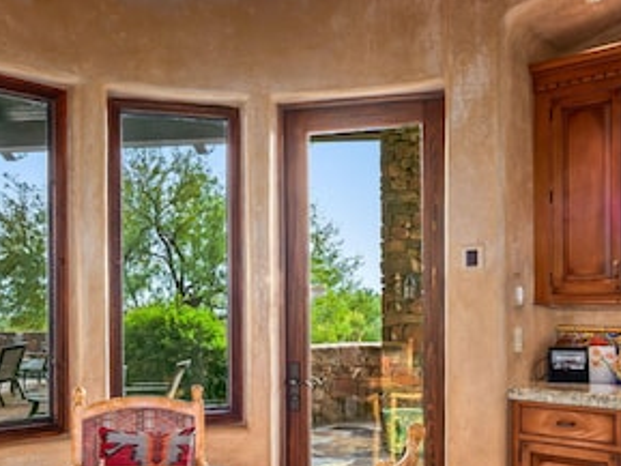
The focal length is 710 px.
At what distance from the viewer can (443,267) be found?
12.9 ft

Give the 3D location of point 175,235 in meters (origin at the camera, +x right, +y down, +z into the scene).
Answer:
(-0.77, 0.02, 4.05)

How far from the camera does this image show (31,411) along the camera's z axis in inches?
141

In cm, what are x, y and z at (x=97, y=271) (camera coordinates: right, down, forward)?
(-111, 21, 370)

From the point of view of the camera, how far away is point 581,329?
3885mm

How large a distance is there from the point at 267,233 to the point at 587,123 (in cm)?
178

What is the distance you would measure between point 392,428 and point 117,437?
1.81 metres

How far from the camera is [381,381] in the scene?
160 inches

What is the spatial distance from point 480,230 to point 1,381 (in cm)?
251

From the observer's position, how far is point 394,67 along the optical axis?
387 cm

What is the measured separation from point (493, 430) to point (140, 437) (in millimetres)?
1741

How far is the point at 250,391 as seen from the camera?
13.0 feet

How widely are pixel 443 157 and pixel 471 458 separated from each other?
5.28ft

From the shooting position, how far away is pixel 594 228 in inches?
143

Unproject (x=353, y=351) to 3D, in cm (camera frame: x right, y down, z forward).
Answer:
(25, 69, 411)

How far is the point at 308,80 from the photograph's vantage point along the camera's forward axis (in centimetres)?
400

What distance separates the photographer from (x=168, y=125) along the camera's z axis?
409cm

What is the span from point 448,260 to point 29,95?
2.32 m
